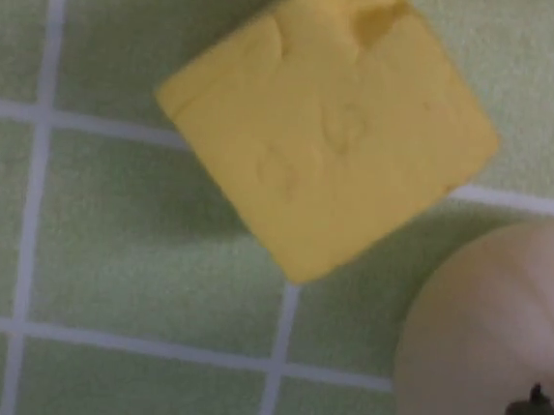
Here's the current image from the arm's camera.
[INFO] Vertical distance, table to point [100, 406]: 0 millimeters
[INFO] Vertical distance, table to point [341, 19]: 34 millimeters
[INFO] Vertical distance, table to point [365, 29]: 34 millimeters
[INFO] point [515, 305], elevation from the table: 33 millimeters
